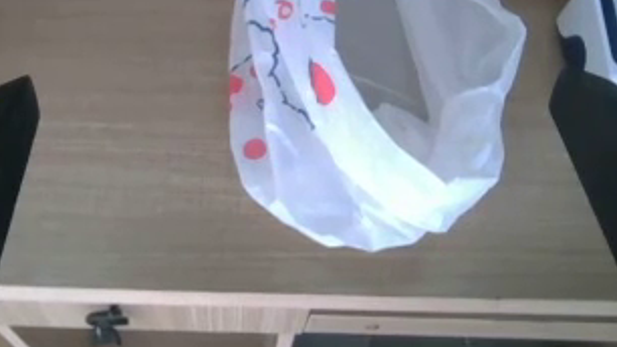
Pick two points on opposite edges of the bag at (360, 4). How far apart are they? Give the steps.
Physical size ≈ 19.6 cm
Edge pixels: (237, 2), (503, 8)
Size in pixels = √((503 − 237)² + (8 − 2)²) = 266 px
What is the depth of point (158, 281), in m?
0.456
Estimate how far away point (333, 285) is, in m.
0.457
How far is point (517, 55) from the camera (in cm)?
45.5
